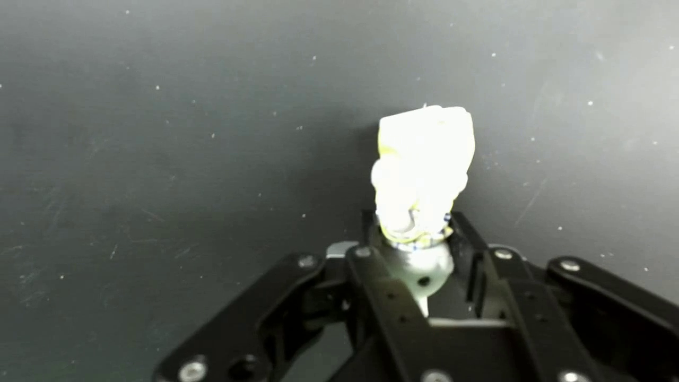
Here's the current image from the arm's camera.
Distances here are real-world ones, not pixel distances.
Operator: Distance from pixel (593, 145) to pixel (86, 209)?
Robot: 8.9 inches.
Operator: is the white toy @ (424, 164) nearer to camera compared to pixel (86, 209)
(Y/N)
Robot: Y.
Operator: Which of these two is further from the camera: pixel (304, 133), pixel (615, 350)?
Robot: Pixel (304, 133).
Operator: Estimate the camera's range to pixel (593, 145).
Robot: 6.6 inches.
Operator: How much is the distance from pixel (619, 30) to the white toy @ (424, 164)?
Robot: 3.8 inches.
Operator: depth from camera for pixel (619, 30)
Robot: 6.1 inches.
